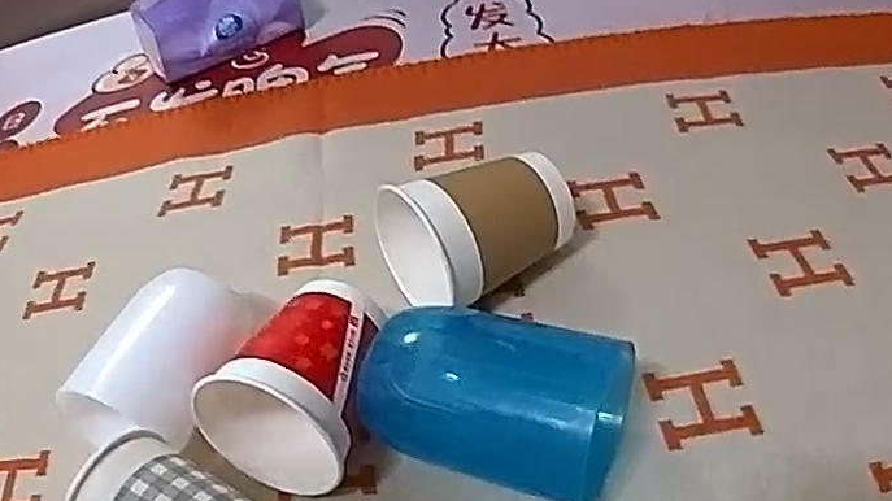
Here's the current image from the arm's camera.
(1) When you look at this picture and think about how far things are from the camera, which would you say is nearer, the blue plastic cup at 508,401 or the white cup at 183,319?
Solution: the blue plastic cup
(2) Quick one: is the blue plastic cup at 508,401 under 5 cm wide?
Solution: nope
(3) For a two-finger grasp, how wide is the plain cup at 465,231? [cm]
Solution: approx. 6.2 cm
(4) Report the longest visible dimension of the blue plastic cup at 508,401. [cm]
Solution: approx. 10.9 cm
